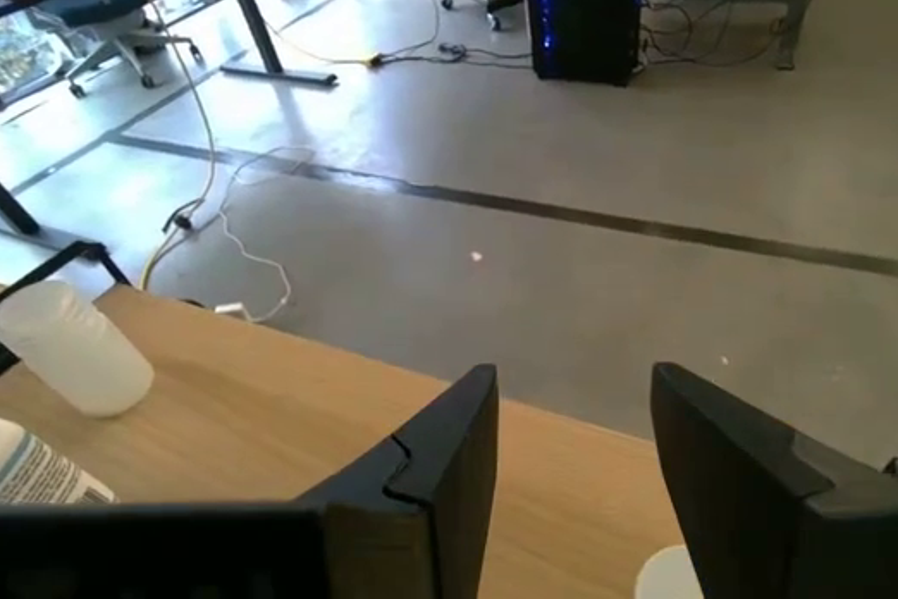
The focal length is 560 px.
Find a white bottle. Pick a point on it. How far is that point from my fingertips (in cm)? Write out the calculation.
Where the fingertips would meet: at (584, 384), depth ~ 10.9 cm
White bottle: at (50, 326), depth ~ 22.1 cm
Ahead = object depth - fingertip depth = 22.1 - 10.9 = 11.2 cm
Right of the fingertips ~ -20.3 cm
Down from the fingertips ~ -0.4 cm
Distance = sqrt(ahead**2 + right**2 + down**2) = sqrt(11.2**2 + (-20.3)**2 + (-0.4)**2) = 23.2 cm
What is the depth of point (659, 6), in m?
2.87
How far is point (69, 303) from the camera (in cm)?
22.6
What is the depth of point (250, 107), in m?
2.69
